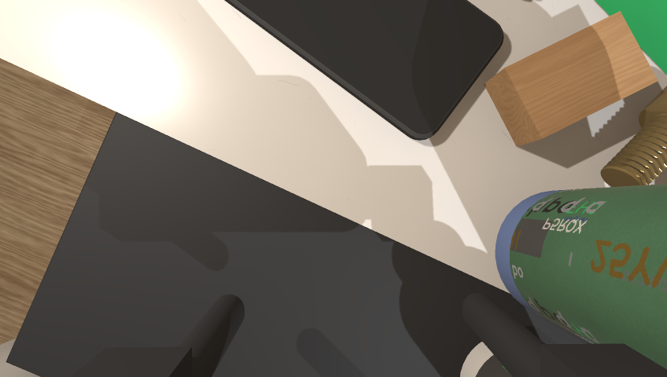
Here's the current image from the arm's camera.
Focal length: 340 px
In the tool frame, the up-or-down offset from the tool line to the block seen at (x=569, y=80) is 10 centimetres up.
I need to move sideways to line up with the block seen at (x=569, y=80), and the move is 11 centimetres right.
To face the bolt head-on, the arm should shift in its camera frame up.
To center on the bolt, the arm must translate right.
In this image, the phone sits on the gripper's right.
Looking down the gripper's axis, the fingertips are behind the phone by 4 centimetres.
